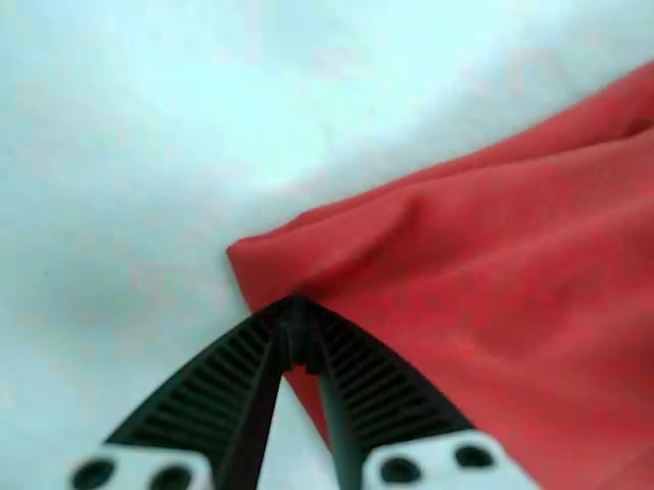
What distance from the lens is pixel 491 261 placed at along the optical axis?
0.433 ft

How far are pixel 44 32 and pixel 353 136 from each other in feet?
0.239

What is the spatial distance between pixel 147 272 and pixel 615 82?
12.8cm

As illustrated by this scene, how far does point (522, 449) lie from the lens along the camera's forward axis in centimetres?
14.7

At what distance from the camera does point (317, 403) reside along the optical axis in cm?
14.0

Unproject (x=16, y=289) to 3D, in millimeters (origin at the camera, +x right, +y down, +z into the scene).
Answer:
(-85, 12, 127)

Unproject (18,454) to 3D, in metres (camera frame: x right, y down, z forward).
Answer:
(-0.096, 0.066, 0.144)

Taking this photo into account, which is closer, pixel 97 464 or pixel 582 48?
pixel 97 464

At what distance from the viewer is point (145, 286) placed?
0.418 feet

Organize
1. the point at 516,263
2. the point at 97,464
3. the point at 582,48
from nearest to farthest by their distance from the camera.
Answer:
the point at 97,464 < the point at 582,48 < the point at 516,263

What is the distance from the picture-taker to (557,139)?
0.118m

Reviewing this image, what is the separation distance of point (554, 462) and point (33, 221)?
17.1cm

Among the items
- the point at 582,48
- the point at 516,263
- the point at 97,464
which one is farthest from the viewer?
the point at 516,263

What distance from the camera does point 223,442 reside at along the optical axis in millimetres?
81

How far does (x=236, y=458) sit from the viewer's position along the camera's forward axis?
0.081 metres

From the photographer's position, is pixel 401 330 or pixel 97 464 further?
pixel 401 330

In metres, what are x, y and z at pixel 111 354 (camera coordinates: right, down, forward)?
(-0.062, 0.032, 0.135)

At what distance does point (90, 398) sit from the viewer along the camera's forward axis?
13.8 cm

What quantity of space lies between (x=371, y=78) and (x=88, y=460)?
0.313 ft

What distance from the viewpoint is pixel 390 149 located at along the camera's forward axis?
0.116m

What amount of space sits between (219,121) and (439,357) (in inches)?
3.62

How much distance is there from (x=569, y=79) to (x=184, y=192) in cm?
9.8
